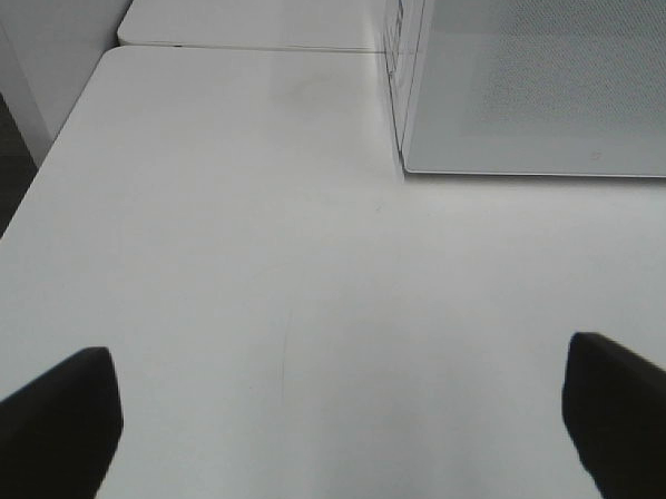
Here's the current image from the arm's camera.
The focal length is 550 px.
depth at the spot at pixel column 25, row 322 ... 0.417 m.
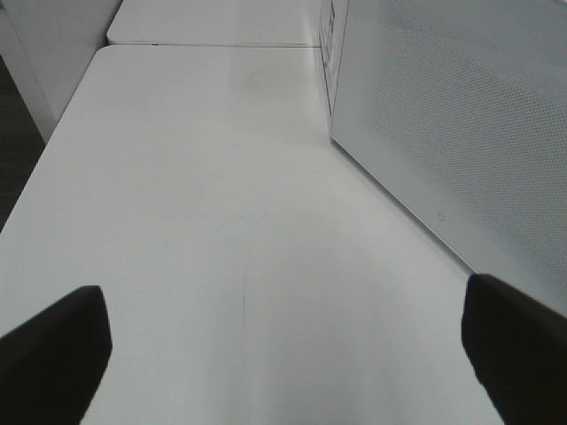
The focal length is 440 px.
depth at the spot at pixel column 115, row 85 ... 0.628 m.
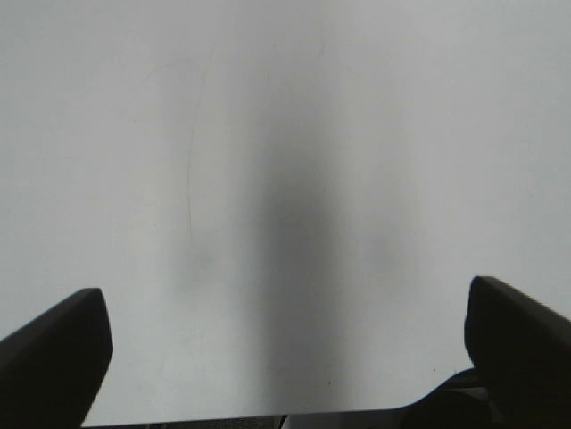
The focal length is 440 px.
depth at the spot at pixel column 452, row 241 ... 0.321 m.
